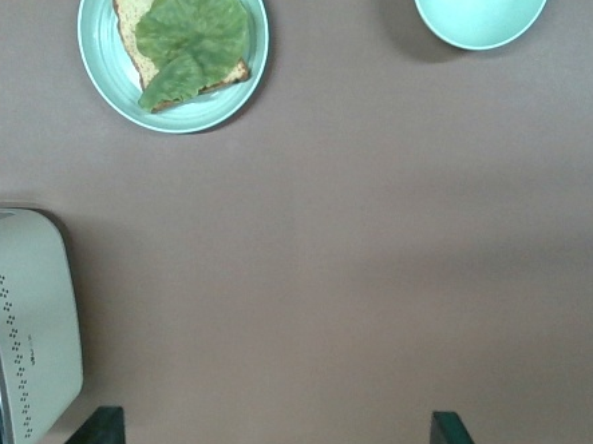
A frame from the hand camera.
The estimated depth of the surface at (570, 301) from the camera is 24 in.
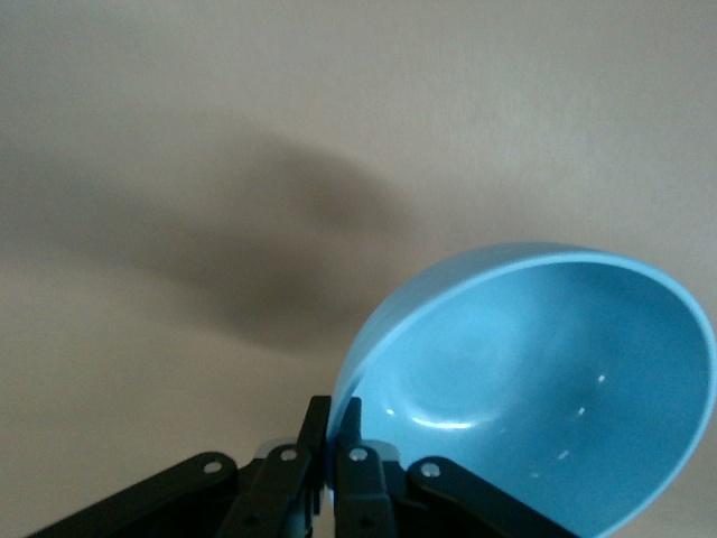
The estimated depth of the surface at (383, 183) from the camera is 11 in.
